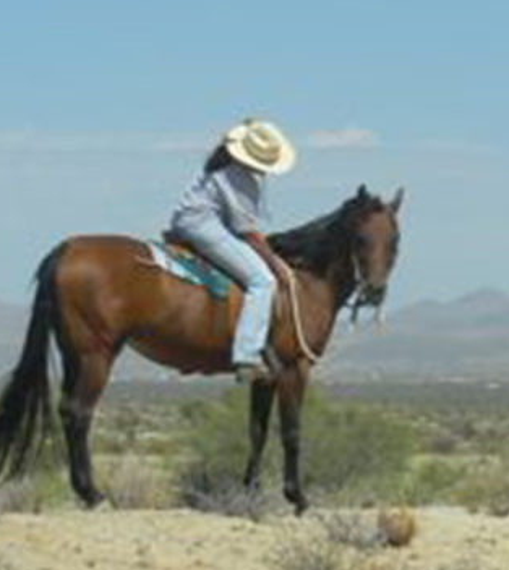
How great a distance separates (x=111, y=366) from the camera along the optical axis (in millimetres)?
14659

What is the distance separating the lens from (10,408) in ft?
47.2

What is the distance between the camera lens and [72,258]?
48.2 ft

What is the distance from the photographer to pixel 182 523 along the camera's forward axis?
14228mm

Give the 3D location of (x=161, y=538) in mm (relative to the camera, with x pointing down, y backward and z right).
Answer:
(1704, -13581, -627)

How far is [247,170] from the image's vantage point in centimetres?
1501

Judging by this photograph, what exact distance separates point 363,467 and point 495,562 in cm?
1034

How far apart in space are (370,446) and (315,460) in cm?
87

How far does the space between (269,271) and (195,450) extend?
9569 millimetres

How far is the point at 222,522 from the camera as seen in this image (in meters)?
14.5

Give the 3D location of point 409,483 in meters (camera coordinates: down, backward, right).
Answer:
(2.40, -24.34, 1.87)

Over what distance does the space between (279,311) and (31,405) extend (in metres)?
1.98

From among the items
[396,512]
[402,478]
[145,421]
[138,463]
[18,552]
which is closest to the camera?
[18,552]

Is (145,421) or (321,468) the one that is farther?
(145,421)

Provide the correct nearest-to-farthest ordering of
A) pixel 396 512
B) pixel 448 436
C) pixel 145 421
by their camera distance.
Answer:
1. pixel 396 512
2. pixel 448 436
3. pixel 145 421

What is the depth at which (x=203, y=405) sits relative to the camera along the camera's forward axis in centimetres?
2485

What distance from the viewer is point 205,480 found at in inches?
852

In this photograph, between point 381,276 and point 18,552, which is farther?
point 381,276

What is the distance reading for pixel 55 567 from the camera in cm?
1206

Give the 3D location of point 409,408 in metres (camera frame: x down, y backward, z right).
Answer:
(4.75, -77.42, 5.93)

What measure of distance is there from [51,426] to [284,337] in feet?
6.19

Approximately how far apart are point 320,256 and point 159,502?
277cm

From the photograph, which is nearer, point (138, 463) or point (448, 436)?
point (138, 463)
